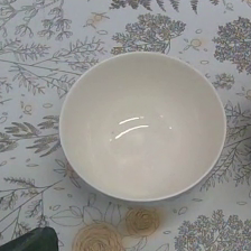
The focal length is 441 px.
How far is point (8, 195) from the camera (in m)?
0.35
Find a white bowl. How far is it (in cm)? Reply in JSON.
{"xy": [140, 127], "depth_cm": 35.9}
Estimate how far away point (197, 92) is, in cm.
33.2
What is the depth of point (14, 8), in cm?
41.1
